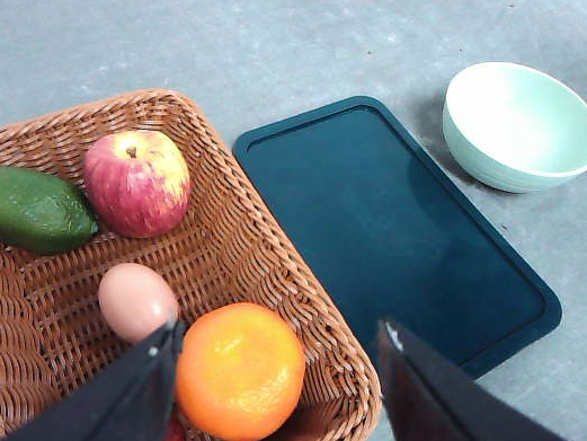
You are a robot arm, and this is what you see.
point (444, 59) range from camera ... 58 cm
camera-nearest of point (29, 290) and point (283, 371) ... point (283, 371)
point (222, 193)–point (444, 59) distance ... 34 cm
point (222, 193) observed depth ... 37 cm
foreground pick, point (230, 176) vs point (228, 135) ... point (230, 176)
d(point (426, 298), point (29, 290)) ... 29 cm
